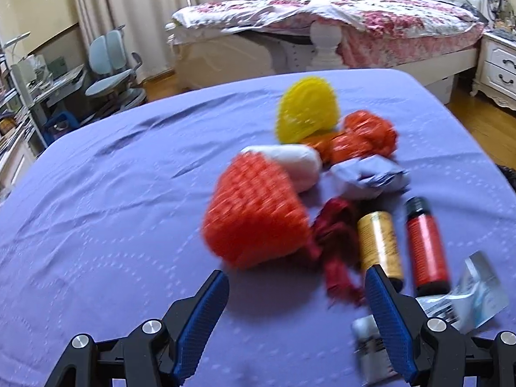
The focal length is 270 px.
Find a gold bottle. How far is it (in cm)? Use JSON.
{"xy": [380, 243], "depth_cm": 15.3}
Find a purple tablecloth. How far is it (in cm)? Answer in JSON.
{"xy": [118, 219], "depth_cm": 21.7}
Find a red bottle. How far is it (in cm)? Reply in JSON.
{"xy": [425, 247], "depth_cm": 14.8}
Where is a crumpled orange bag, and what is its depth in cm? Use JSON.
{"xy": [362, 138], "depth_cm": 20.3}
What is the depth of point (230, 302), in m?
0.159
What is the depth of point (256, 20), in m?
0.807
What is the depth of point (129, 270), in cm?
17.9
